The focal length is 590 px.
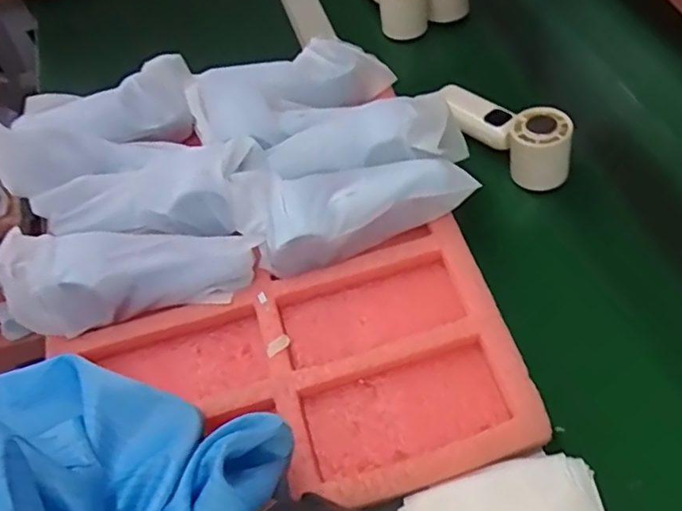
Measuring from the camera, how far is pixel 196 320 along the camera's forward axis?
0.47m

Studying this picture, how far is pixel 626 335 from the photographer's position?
47.6 cm

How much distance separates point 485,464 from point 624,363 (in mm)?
172

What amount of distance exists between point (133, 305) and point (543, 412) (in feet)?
1.03

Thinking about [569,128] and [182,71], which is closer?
[569,128]

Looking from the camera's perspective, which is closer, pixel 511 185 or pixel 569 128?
pixel 569 128

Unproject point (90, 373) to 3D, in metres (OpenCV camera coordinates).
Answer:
(-0.147, 0.070, 0.367)

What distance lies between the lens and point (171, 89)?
21.94 inches

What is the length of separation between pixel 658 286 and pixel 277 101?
36.7 centimetres

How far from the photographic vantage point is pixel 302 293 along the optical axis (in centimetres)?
47.8

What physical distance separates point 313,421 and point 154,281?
15.9cm

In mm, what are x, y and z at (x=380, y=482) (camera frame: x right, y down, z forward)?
(26, 147, 380)

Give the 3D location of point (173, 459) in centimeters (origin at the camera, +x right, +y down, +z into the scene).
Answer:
(-8.5, 10.5, 31.2)

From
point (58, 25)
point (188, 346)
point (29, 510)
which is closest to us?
point (29, 510)

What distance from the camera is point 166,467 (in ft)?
1.02

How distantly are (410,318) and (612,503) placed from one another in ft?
0.76

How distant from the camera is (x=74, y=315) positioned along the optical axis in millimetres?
460

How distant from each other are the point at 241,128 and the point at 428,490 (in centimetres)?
31.9

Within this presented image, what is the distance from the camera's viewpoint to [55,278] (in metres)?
0.44

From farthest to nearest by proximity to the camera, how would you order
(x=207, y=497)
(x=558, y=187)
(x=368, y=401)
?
(x=558, y=187)
(x=368, y=401)
(x=207, y=497)

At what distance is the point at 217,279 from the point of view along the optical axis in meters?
0.47

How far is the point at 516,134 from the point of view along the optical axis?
1.721 feet

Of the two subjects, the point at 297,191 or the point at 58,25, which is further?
the point at 58,25
